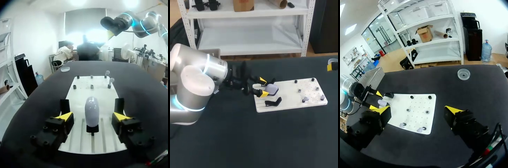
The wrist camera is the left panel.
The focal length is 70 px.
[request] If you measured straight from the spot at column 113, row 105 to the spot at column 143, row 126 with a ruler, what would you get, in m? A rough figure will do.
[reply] 0.10
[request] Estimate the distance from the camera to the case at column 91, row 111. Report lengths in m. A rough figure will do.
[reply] 0.10
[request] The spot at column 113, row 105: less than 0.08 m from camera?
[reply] Nope.
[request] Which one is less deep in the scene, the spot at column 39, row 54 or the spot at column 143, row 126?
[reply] spot at column 143, row 126
